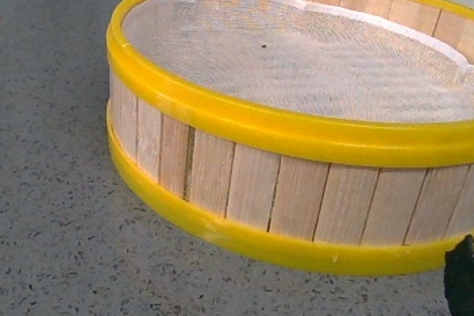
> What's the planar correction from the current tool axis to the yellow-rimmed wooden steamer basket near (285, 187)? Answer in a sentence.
To line the gripper up with the yellow-rimmed wooden steamer basket near (285, 187) in its own frame, it should move 3.4 centimeters right and 3.8 centimeters down.
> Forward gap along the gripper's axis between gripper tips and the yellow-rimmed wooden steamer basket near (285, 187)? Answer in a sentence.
Counting only the direction the gripper points, the yellow-rimmed wooden steamer basket near (285, 187) is ahead of the jaw tips by 8.5 centimeters.
